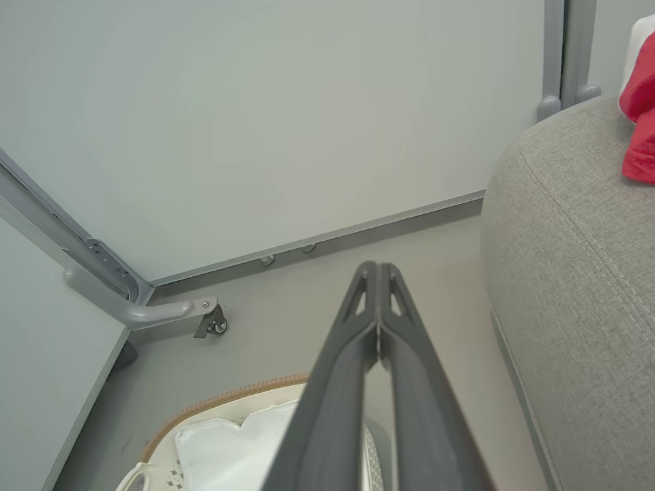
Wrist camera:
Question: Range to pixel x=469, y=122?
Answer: The camera is separated from pixel x=469, y=122 by 56.7 centimeters.

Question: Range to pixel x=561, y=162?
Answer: The camera is separated from pixel x=561, y=162 by 26.0 centimeters.

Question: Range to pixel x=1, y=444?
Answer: The camera is separated from pixel x=1, y=444 by 51.1 centimeters.

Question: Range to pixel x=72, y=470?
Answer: The camera is separated from pixel x=72, y=470 by 65.4 centimeters.

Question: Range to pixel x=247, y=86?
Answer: The camera is separated from pixel x=247, y=86 by 55.2 centimeters.

